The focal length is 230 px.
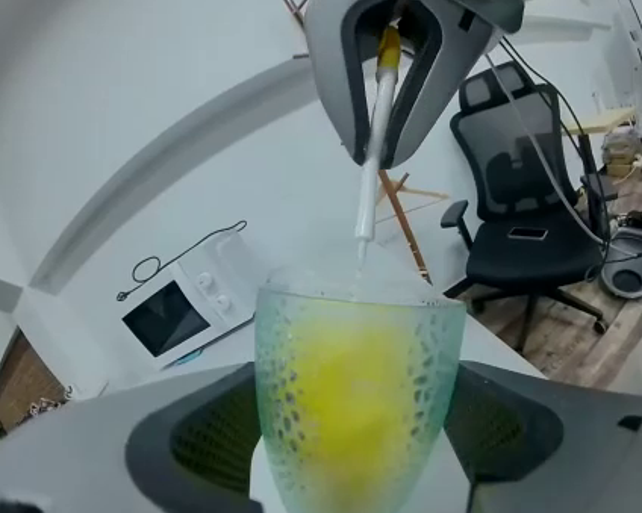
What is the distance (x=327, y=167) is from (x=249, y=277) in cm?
59.9

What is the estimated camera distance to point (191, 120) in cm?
81.4

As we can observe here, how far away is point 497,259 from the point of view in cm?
71.2

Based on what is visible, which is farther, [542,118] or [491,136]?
[491,136]

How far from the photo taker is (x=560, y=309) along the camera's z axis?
749 millimetres

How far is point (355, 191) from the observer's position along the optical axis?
1.027 meters

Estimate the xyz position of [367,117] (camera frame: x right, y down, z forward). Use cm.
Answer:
(2.2, -7.2, 10.5)

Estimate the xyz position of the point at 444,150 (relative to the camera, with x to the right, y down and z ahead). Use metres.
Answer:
(0.622, -0.551, 1.000)

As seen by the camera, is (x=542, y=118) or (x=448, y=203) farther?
(x=448, y=203)

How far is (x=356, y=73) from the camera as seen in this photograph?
0.096 m

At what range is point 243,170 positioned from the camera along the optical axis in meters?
0.971

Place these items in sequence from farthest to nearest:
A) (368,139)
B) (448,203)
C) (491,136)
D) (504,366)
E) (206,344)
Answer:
1. (448,203)
2. (491,136)
3. (206,344)
4. (504,366)
5. (368,139)

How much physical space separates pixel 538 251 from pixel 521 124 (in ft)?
1.907

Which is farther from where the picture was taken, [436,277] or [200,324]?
[436,277]

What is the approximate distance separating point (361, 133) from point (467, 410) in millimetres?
130

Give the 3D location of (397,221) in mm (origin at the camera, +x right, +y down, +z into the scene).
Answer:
(352, -163, 1009)

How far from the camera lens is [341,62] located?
0.310ft

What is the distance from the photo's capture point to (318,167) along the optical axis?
0.988 metres

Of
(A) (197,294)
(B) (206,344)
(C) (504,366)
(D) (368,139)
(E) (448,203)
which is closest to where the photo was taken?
(D) (368,139)

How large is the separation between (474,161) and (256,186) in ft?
3.418

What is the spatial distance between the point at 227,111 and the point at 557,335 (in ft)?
5.940

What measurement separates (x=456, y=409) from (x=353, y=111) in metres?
0.140

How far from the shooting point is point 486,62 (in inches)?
33.46
